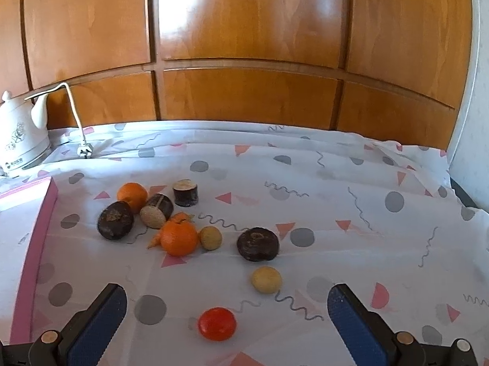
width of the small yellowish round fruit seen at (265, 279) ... 0.03 metres.
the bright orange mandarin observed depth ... 0.24 metres.
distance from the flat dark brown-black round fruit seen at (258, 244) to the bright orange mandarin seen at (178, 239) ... 0.08 metres.
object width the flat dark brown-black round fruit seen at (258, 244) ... 0.04 metres.
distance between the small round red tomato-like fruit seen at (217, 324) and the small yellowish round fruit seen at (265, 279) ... 0.06 metres.
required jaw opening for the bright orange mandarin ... 0.04 metres.
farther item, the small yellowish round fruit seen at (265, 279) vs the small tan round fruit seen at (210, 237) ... The small tan round fruit.
